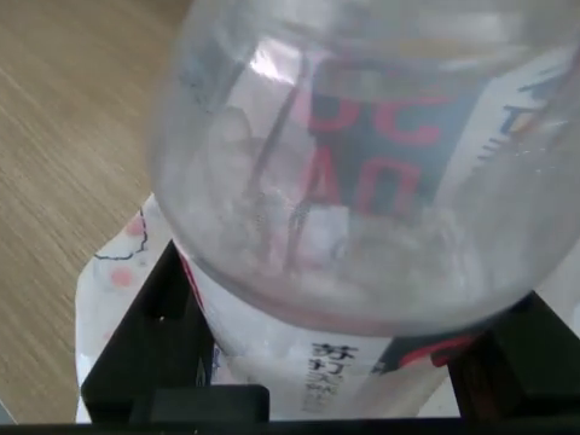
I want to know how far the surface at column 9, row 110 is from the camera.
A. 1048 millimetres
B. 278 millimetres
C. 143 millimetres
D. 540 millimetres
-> B
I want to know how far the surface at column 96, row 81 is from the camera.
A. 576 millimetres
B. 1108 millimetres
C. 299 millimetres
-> C
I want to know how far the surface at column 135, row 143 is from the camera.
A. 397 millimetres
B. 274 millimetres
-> B
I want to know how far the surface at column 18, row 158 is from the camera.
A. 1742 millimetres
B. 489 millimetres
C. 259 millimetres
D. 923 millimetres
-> C
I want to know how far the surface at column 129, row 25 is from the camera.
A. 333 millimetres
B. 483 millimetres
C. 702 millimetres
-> A
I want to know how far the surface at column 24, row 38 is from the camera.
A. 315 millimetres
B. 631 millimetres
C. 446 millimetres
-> A
